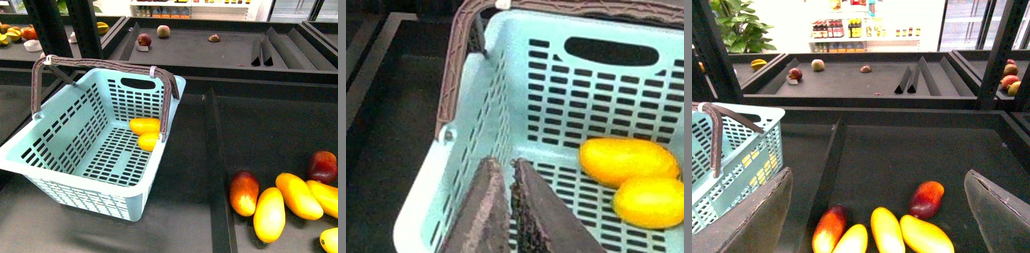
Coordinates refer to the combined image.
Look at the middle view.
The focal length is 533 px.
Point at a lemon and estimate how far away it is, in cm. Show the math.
Location: (654, 201)
Endpoints: (652, 177), (652, 229)
Size in the image = 229 - 177 = 52 px
Real size ≈ 5.6 cm
Distance from the camera = focal length × real size / size in the image = 533 × 5.6 / 52 = 57.4 cm
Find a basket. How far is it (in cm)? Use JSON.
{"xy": [610, 88], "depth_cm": 64.8}
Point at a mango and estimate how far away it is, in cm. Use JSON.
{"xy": [630, 161], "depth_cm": 62.3}
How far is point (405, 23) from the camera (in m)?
0.916
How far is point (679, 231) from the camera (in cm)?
58.6
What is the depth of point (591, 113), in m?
0.667
